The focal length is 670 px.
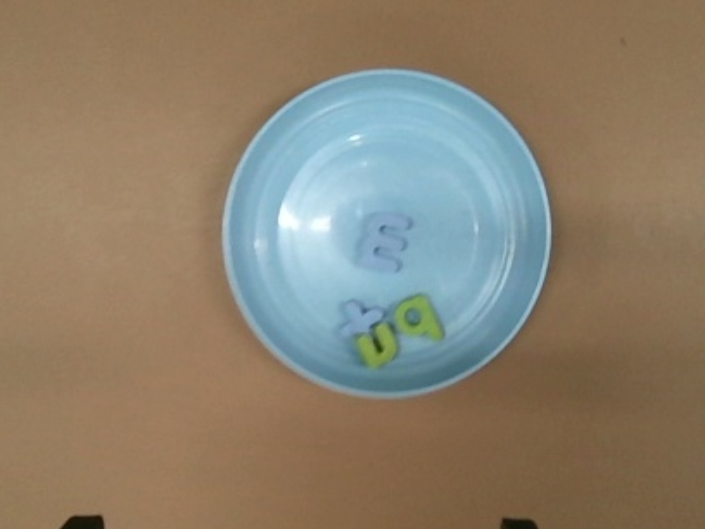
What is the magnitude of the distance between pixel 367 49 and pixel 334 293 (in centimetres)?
15.6

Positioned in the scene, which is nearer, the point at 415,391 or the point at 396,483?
the point at 415,391

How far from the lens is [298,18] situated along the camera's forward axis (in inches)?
16.96

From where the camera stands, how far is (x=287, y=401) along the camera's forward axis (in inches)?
17.55

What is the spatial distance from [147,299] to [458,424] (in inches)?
8.80

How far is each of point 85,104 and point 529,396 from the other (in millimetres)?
348

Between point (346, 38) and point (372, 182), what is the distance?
9.2 cm

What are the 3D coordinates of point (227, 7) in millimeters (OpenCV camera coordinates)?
(-79, -162, 431)

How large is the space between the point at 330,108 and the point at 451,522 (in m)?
0.286

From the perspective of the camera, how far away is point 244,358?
44.4 cm

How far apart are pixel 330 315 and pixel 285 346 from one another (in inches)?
1.42

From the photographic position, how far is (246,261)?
423 millimetres

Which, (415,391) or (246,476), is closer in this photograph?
(415,391)

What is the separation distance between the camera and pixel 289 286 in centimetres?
43.4

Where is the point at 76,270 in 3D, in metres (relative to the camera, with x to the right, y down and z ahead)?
(-0.183, 0.004, 0.442)

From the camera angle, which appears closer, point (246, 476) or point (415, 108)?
point (415, 108)

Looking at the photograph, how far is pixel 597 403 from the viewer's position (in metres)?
0.442

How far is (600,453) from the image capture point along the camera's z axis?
0.444 meters

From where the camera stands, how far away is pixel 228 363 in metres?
0.444

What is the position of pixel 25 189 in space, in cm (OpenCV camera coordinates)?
(-21.6, -4.9, 44.0)

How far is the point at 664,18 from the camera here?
427 millimetres
